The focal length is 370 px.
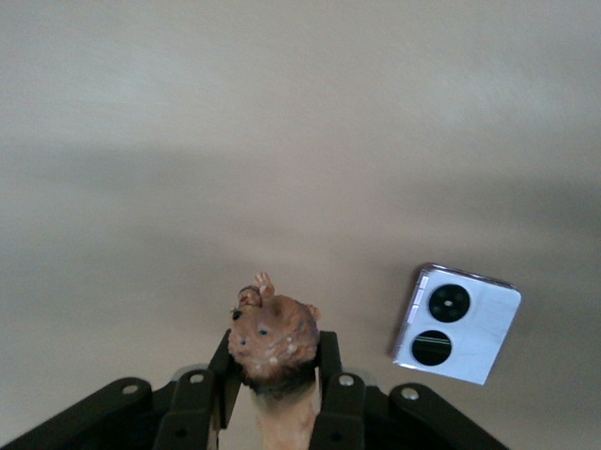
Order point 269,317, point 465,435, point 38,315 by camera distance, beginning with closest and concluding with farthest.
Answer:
1. point 465,435
2. point 269,317
3. point 38,315

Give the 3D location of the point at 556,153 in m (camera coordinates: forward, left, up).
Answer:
(0.254, -0.178, 0.053)

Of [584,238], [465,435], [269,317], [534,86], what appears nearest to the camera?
[465,435]

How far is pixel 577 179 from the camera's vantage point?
10.12 inches

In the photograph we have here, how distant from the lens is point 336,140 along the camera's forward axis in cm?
26.3

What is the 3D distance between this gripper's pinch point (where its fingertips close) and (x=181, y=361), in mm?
191

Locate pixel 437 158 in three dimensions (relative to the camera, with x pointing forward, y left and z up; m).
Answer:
(0.261, -0.096, 0.050)

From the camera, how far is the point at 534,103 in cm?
24.7

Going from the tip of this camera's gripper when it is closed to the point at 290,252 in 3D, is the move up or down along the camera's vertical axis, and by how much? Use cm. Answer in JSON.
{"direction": "up", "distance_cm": 4.4}

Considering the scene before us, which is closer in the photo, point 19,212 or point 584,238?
point 584,238

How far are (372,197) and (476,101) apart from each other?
9.6 cm

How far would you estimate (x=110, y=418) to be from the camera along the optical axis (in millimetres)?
98

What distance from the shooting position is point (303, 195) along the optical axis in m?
0.275

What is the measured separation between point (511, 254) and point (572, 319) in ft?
0.245

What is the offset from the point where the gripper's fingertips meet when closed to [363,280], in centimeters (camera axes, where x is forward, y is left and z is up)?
(12.3, -5.8, 2.1)

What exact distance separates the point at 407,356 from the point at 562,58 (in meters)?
0.235

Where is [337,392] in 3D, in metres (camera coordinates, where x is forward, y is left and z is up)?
(0.112, -0.011, -0.051)

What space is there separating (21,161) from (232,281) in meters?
0.192

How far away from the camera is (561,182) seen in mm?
258

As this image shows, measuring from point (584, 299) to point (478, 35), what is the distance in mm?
213

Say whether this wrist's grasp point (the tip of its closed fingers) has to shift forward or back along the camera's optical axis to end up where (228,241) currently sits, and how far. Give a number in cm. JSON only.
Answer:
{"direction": "forward", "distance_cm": 12.4}

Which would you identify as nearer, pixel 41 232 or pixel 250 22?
pixel 250 22

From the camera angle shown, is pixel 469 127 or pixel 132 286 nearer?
pixel 469 127

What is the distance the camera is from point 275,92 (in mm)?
258

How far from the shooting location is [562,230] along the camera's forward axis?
266 mm

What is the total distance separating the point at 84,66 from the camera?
264 mm

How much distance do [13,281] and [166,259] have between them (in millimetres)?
142
